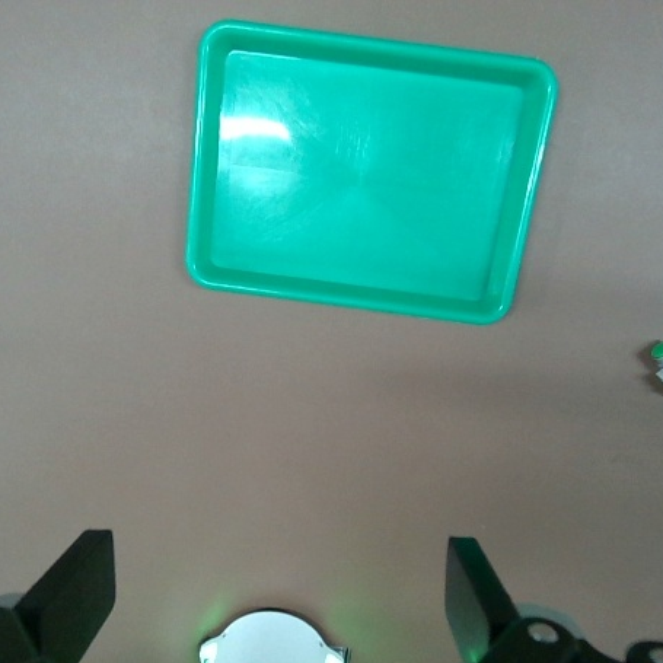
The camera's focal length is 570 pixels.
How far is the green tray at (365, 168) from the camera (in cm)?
55.5
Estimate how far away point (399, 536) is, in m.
0.686
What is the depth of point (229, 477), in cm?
67.1
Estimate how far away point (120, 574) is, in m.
0.715
